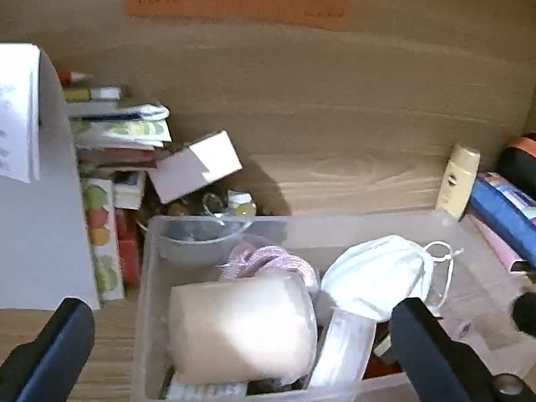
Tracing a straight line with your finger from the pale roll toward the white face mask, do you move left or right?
right
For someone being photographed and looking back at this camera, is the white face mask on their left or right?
left
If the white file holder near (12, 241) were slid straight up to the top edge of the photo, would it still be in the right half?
no
